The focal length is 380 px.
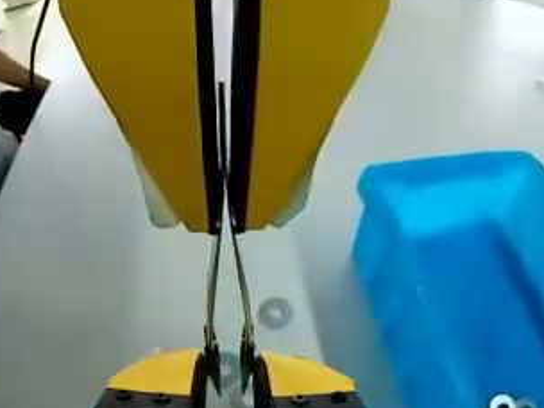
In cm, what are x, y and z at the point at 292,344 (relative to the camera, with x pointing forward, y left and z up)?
(16.2, -1.0, -6.3)

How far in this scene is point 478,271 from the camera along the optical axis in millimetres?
188

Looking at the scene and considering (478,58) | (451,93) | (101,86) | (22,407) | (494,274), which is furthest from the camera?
(478,58)

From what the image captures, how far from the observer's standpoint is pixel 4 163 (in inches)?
9.36

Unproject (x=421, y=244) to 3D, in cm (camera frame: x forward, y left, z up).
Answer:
(19.8, -8.3, -2.3)

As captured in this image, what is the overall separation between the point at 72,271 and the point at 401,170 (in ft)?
0.567

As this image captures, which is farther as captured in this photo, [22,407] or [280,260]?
[280,260]

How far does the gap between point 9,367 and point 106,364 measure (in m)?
0.051

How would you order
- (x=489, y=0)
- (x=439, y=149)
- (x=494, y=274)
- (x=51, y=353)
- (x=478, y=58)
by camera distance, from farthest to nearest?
(x=489, y=0)
(x=478, y=58)
(x=439, y=149)
(x=494, y=274)
(x=51, y=353)

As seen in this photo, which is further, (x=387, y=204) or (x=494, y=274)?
(x=494, y=274)

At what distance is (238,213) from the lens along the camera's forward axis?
6.8 cm

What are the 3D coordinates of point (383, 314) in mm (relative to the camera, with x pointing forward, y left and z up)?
(160, -51, -49)

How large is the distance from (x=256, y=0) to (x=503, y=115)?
0.353 meters

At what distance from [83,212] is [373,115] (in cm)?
22.7

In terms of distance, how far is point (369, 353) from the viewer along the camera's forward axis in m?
0.159

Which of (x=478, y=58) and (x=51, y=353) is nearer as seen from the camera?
(x=51, y=353)

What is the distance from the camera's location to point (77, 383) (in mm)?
137

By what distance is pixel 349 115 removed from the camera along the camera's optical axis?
29.0 cm

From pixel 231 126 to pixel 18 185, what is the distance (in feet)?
0.743

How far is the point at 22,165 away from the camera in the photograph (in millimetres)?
232

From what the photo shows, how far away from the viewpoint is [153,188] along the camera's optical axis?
0.061 metres

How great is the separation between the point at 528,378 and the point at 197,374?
0.538 ft

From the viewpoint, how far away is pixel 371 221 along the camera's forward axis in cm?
16.1
